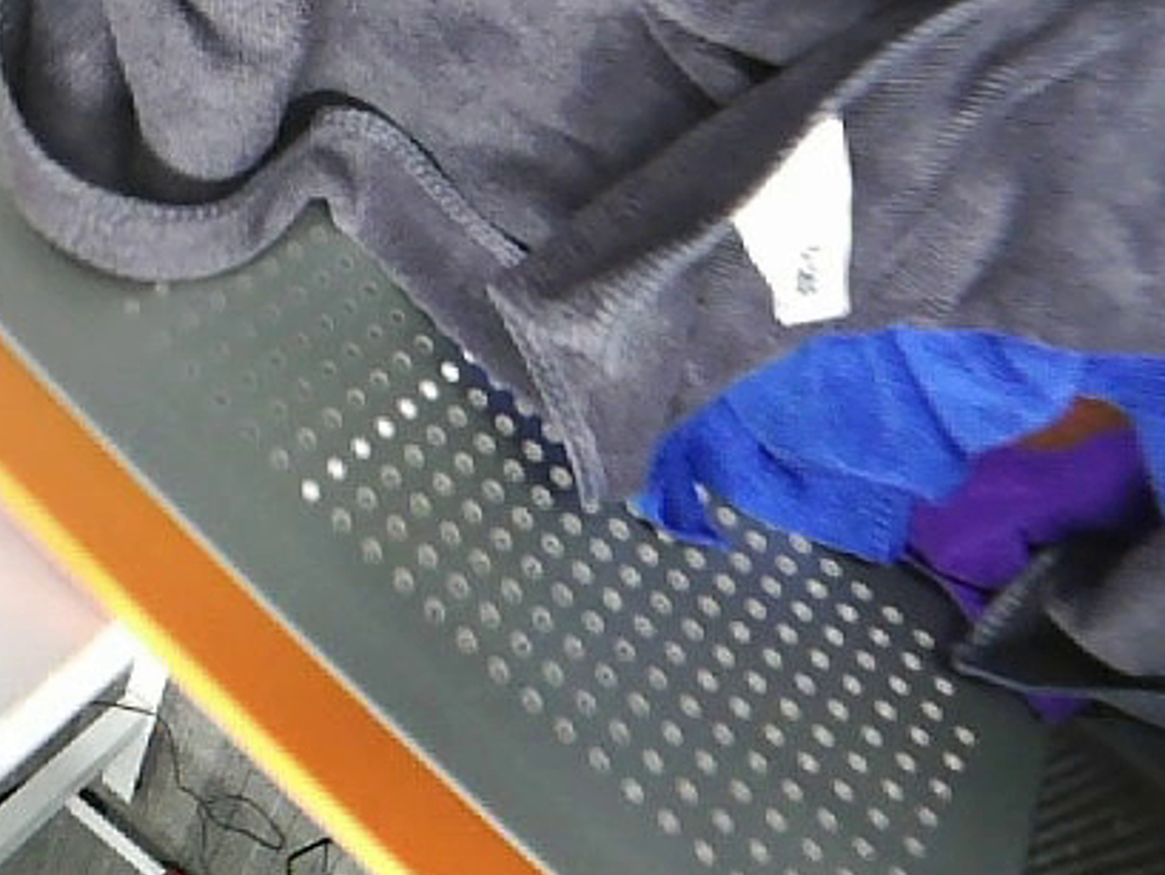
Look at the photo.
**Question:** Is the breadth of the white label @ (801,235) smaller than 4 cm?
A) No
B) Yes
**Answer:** B)

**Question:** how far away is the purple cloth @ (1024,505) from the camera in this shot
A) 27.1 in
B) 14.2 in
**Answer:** B)

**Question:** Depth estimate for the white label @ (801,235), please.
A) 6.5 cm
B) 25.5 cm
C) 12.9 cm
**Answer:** B)

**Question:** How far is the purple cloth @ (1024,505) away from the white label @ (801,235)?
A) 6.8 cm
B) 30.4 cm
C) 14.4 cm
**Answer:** C)

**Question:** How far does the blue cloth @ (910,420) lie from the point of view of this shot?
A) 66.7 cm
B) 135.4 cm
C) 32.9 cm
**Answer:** C)

